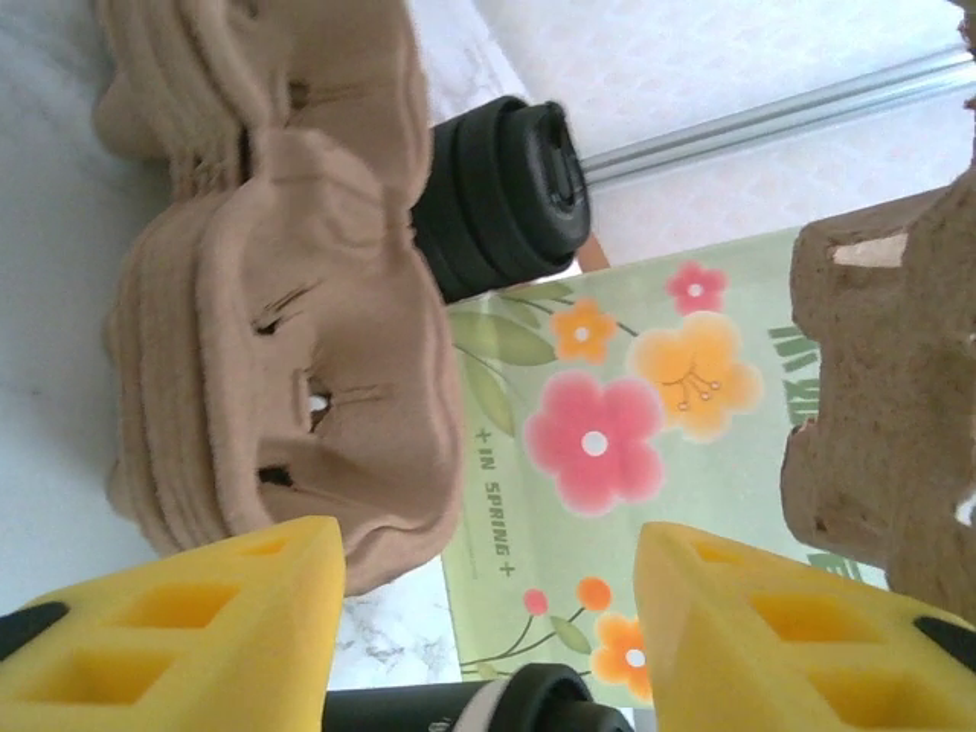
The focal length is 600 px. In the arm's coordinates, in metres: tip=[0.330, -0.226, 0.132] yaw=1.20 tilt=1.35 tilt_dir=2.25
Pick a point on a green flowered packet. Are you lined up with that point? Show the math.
Green flowered packet: pixel (635, 395)
Where the gripper would land, going straight down: (23, 582)
Offset right in the picture ≈ 0.163 m
Offset up in the picture ≈ 0.098 m
Picture right, in the arm's axes = (cos(yaw), sin(yaw)) = (cos(1.20), sin(1.20)) = (0.362, 0.932)
Picture up, in the arm's axes = (-sin(yaw), cos(yaw)) = (-0.932, 0.362)
Move = offset right × picture right + offset up × picture up = 0.163 × (0.362, 0.932) + 0.098 × (-0.932, 0.362) = (-0.032, 0.187) m
New position = tip + move = (0.330, -0.226) + (-0.032, 0.187) = (0.298, -0.039) m
Length of the move = √((-0.032)² + 0.187²) = 0.190 m
Lined up (within 0.02 m)? 0.190 ≥ 0.02, so no
